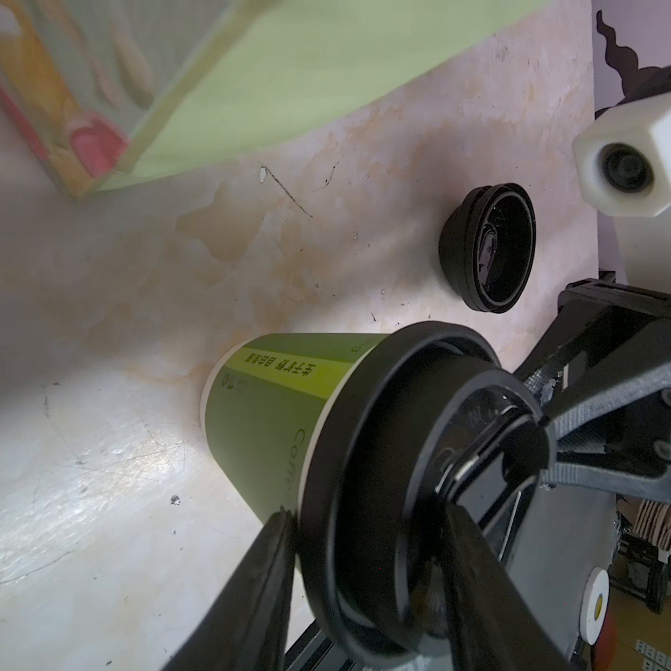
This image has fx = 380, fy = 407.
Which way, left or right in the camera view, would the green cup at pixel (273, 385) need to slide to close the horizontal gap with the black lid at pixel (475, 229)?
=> right
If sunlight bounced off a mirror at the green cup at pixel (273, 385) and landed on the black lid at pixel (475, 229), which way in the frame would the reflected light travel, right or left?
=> right
